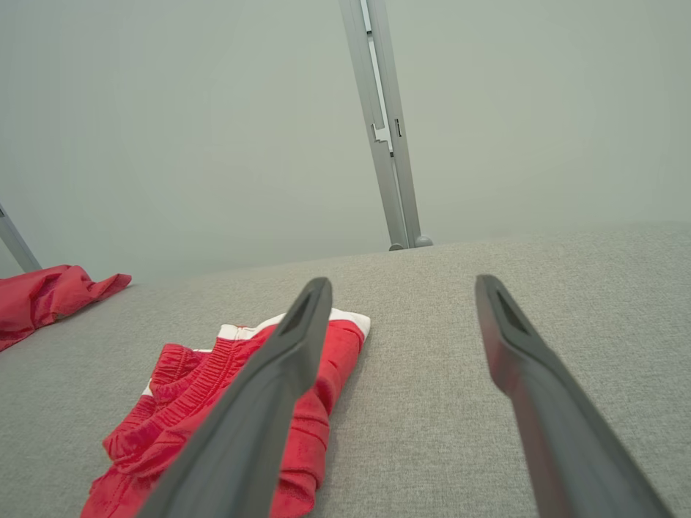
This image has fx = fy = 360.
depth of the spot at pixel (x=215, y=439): 0.065 metres.
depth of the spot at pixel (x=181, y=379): 0.272 metres.
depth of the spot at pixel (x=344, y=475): 0.222 metres.
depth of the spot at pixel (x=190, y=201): 0.885 metres.
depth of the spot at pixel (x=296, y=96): 0.730 metres.
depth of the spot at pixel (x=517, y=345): 0.077 metres.
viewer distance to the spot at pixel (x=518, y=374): 0.074 metres.
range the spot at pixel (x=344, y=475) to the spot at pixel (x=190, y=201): 0.798 metres.
